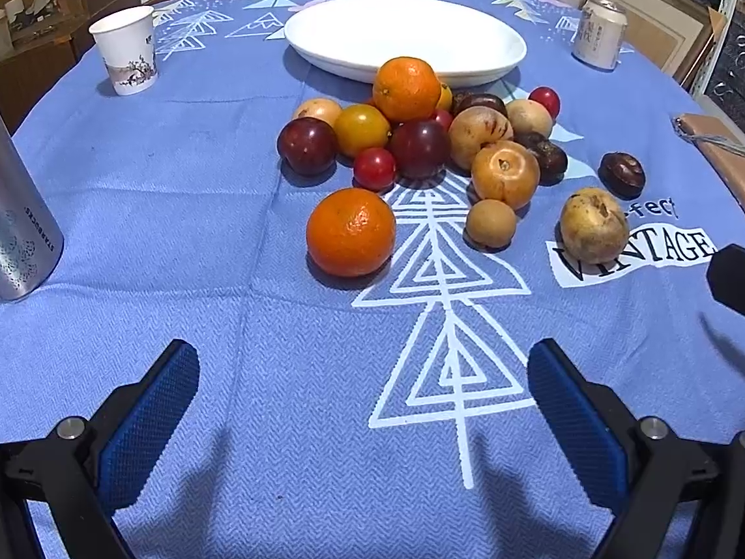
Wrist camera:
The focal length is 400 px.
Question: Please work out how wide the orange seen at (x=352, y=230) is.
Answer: roughly 0.044 m

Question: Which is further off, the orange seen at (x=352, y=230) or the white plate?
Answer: the white plate

